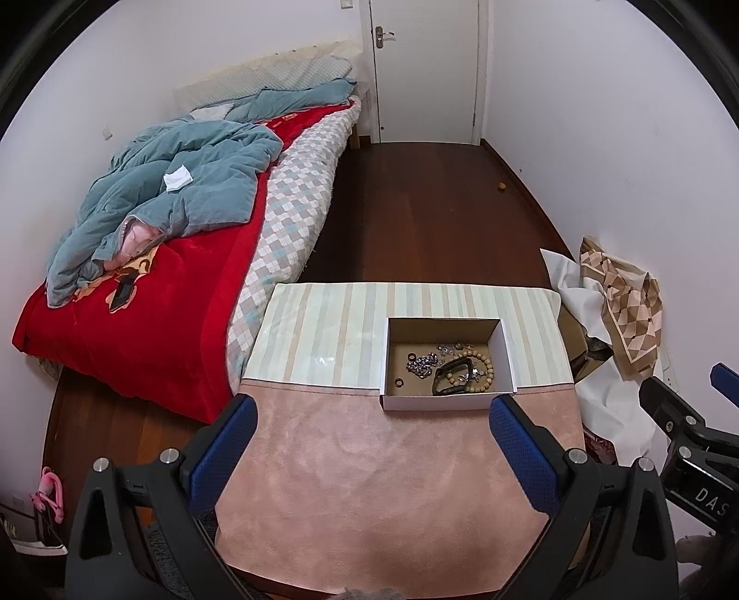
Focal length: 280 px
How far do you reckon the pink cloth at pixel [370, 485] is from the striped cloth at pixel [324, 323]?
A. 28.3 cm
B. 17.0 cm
A
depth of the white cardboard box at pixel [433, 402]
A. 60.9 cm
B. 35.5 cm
B
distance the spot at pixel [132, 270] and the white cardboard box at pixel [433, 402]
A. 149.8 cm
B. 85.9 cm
B
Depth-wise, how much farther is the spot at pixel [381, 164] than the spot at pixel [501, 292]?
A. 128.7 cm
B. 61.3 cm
A
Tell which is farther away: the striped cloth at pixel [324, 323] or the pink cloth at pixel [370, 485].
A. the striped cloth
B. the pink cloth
A
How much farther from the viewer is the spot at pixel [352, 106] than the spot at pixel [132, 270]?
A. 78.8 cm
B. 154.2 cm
A
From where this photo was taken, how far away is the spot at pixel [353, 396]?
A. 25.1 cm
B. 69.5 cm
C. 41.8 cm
C
